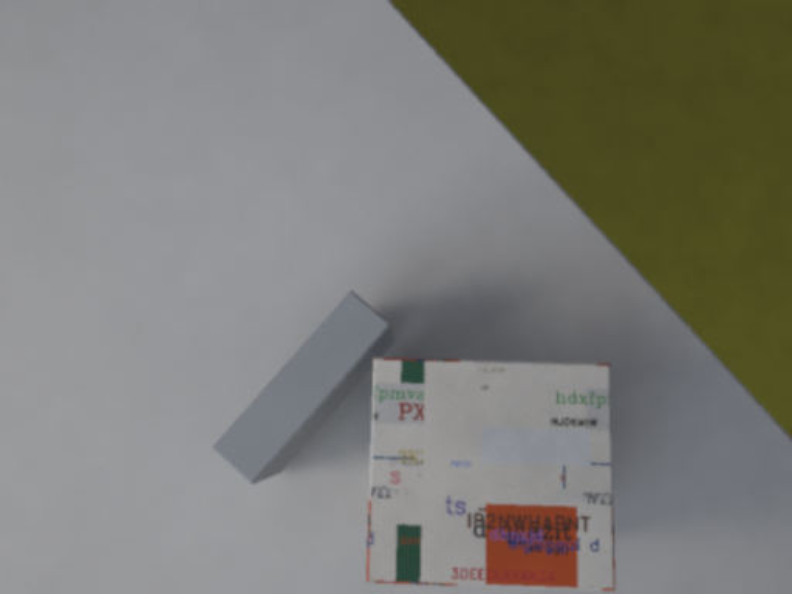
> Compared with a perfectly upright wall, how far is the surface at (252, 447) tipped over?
around 90 deg
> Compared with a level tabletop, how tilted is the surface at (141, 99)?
around 0 deg
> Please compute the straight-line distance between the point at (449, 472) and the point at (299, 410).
around 7 cm
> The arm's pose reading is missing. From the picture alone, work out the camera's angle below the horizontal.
around 80 deg
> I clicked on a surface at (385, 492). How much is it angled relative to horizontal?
around 0 deg
